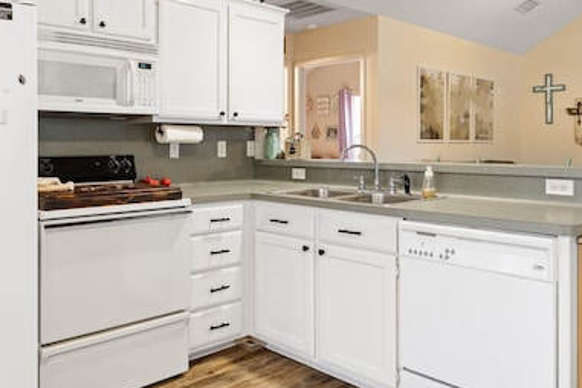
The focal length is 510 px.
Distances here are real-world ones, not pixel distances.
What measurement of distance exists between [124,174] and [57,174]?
0.42 meters

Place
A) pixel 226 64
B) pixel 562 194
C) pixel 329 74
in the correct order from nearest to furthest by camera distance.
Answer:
pixel 562 194 → pixel 226 64 → pixel 329 74

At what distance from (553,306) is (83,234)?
1868 mm

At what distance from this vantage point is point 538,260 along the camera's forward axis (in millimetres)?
1982

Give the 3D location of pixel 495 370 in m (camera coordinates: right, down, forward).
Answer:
(0.77, 0.66, 2.13)

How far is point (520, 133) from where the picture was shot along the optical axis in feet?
26.6

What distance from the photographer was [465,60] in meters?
6.88

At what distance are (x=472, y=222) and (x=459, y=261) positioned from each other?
173 mm

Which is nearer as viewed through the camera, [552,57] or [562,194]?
[562,194]

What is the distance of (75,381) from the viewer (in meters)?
2.28

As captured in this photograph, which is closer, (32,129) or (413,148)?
(32,129)

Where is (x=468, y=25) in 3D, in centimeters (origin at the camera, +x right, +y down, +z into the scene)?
(213, -206, 629)

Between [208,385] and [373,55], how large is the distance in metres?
4.09

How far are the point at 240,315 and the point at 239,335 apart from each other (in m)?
0.11

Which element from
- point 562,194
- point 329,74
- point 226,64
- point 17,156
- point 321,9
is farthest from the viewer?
point 329,74

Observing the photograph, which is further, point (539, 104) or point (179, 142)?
point (539, 104)

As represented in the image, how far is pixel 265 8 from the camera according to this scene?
3423 millimetres

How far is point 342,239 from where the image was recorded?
8.44 feet

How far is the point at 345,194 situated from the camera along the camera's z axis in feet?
10.7

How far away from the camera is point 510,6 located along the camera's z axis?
6.26 metres

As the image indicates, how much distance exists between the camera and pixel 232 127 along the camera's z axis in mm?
3733

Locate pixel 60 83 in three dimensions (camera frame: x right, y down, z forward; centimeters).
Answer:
(-117, -56, 248)

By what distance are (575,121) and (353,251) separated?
6340 millimetres
